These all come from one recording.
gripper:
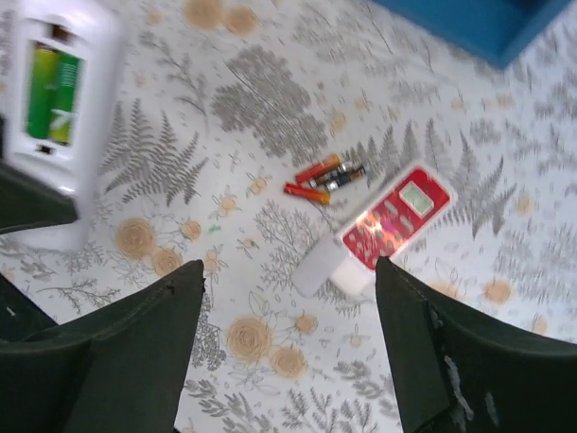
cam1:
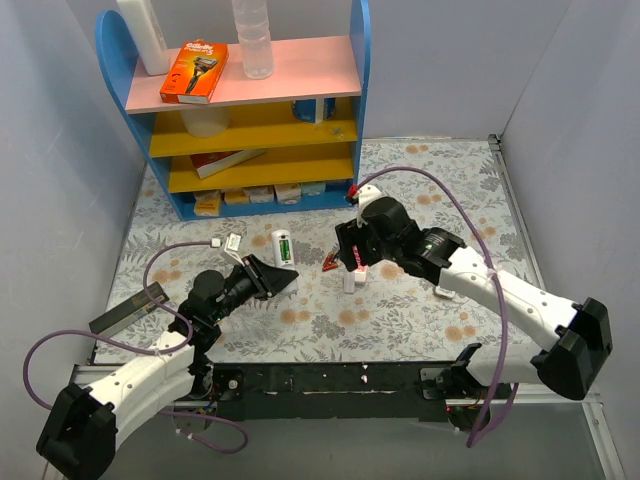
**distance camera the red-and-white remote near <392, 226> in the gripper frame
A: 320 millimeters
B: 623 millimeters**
A

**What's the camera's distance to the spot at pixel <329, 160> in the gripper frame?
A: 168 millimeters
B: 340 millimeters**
B

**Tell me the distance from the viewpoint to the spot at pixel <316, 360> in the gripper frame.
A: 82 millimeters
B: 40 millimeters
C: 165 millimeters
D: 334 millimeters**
D

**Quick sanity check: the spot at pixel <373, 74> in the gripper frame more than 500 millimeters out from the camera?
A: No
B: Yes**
A

